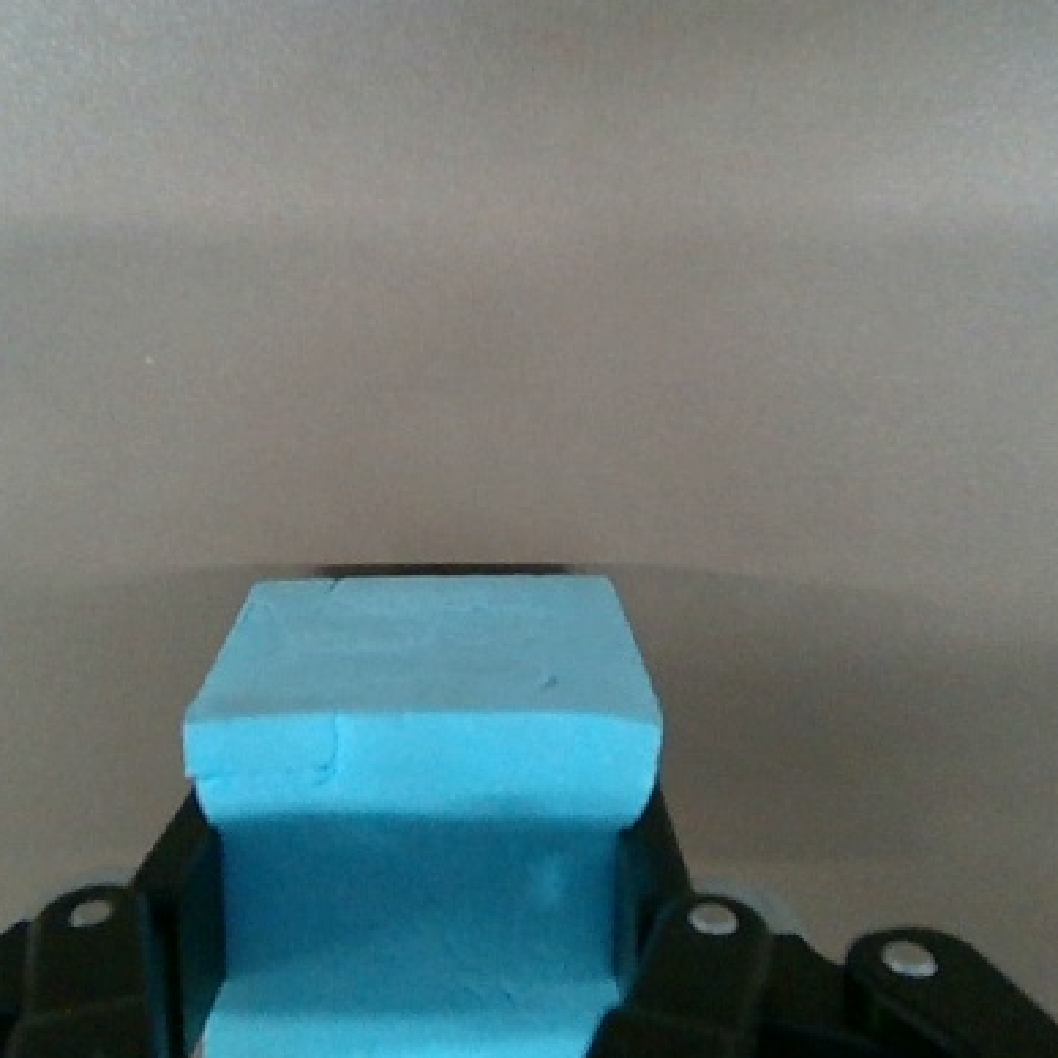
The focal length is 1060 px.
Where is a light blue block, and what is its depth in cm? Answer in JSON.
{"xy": [424, 753], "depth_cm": 12.8}
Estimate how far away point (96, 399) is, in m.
0.184
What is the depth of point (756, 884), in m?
0.212
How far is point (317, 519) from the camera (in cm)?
19.0
